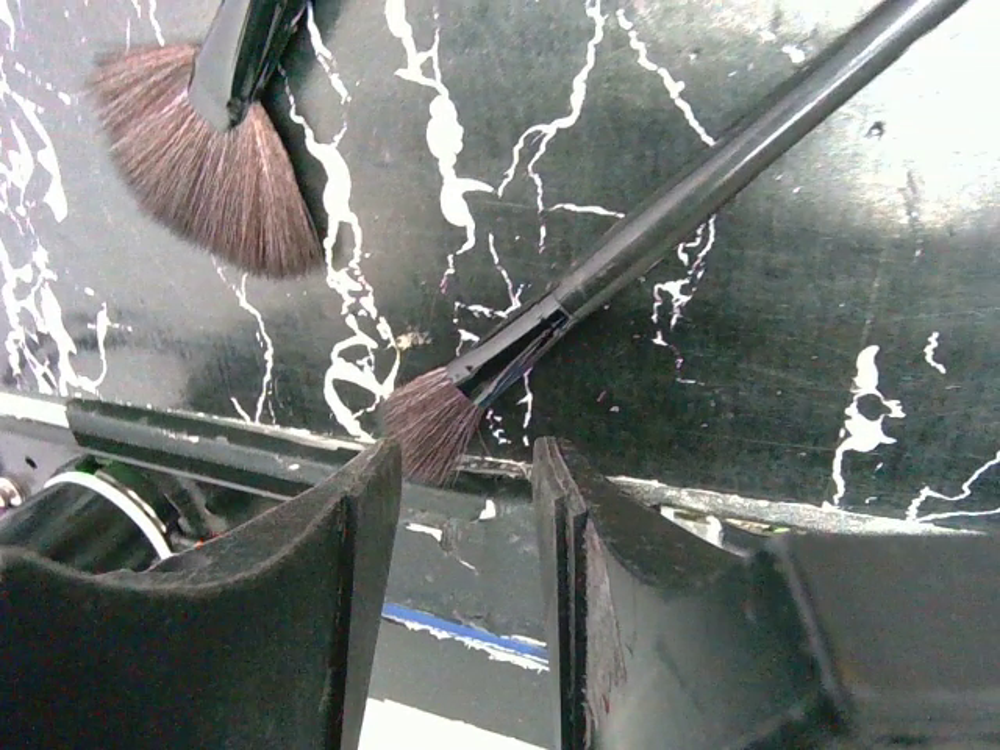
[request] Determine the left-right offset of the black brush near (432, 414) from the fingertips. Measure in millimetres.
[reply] Left 11mm
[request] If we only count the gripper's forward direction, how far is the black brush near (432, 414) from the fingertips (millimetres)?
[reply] 20mm
